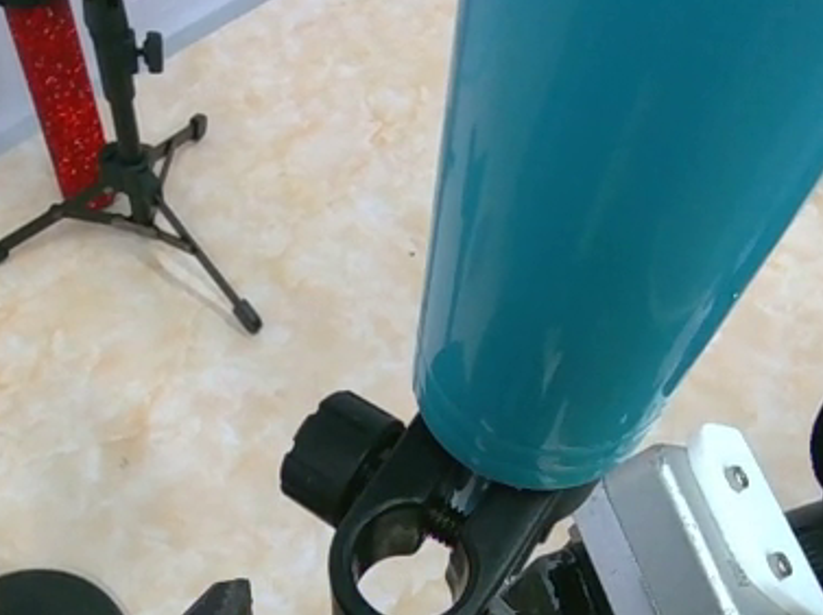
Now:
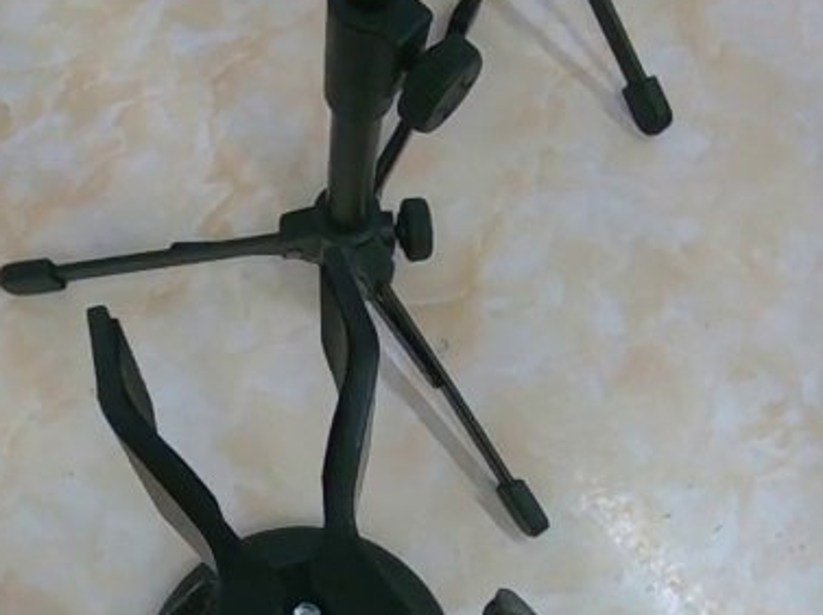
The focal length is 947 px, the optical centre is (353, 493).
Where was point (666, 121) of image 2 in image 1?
[258, 323]
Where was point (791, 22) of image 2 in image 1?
[341, 265]
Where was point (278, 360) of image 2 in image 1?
[19, 480]
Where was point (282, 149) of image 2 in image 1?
[26, 362]
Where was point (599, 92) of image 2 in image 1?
[222, 314]
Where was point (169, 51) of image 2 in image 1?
out of view
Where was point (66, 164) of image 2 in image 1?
out of view
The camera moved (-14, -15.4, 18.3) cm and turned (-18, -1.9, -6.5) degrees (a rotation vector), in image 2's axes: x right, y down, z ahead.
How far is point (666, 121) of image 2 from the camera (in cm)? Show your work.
Match in image 1: (258, 323)
Lens distortion: small
Corrected for the turn = (258, 323) rotated by (18, 1.9, 6.5) degrees = (321, -22)
Shift in x = 321 − 666 = -345 px
Pixels from centre = 321 − 353 = -32 px
Depth = (focal length × move right − pixels from centre × move ahead) ÷ shift = (947 × (-14) − (-32) × 18.3) ÷ (-345) = (-13258 − (-585.6)) ÷ (-345) = -12672.4 ÷ (-345) = 36.7 cm
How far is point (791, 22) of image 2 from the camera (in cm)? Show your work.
Match in image 1: (341, 265)
Lens distortion: small
Corrected for the turn = (341, 265) rotated by (18, 1.9, 6.5) degrees = (421, -86)
Shift in x = 421 − 791 = -370 px
Pixels from centre = 421 − 353 = 68 px
Depth = (focal length × move right − pixels from centre × move ahead) ÷ shift = (947 × (-14) − 68 × 18.3) ÷ (-370) = (-13258 − 1244.4) ÷ (-370) = -14502.4 ÷ (-370) = 39.2 cm
